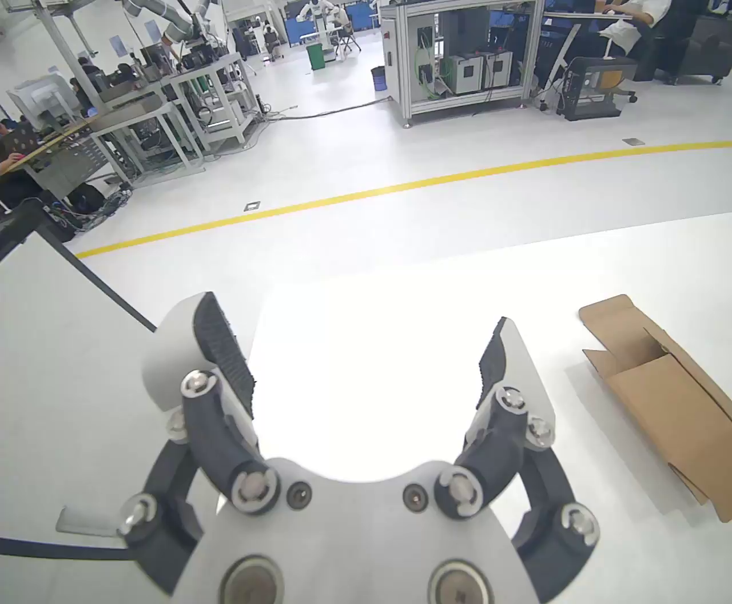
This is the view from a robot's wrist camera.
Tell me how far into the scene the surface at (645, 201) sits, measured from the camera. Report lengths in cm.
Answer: 141.2 cm
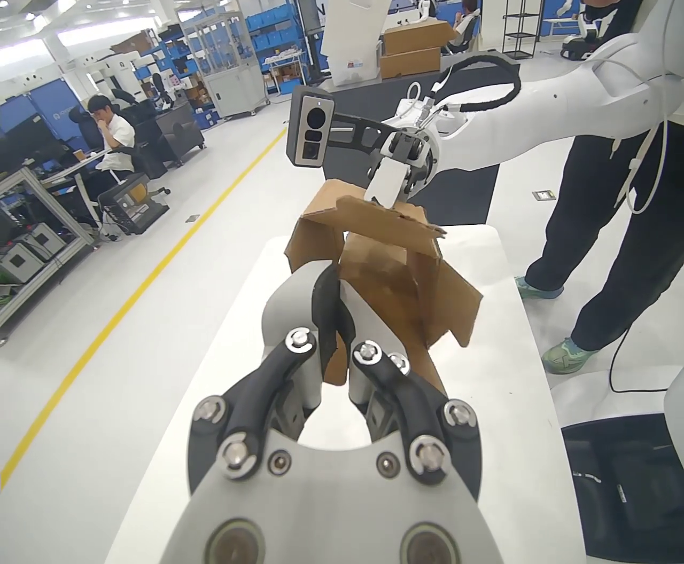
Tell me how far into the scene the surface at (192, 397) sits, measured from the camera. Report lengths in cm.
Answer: 45.9 cm
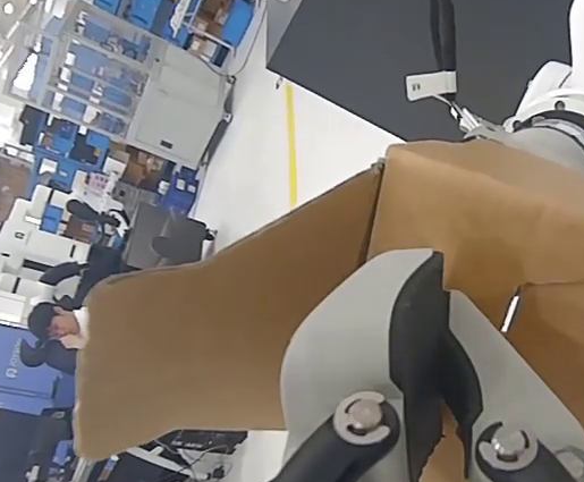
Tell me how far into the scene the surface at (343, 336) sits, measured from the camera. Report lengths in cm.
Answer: 10.5 cm
